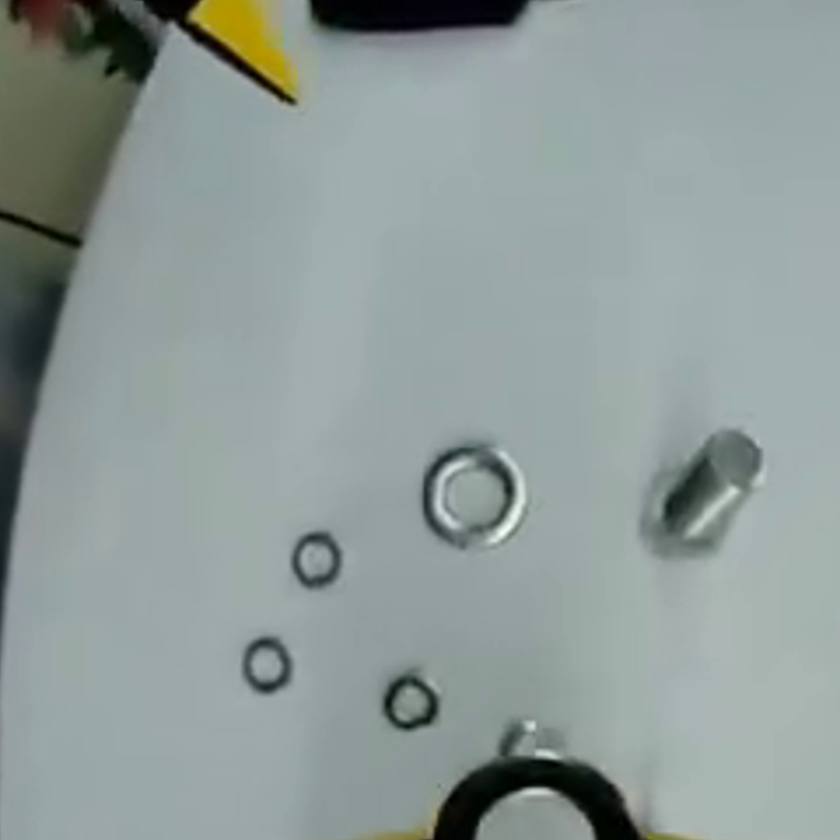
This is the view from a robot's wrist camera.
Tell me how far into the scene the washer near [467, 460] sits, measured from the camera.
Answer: It's roughly 10.2 inches from the lens.
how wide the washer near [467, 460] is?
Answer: Around 1.4 inches, I'd say.
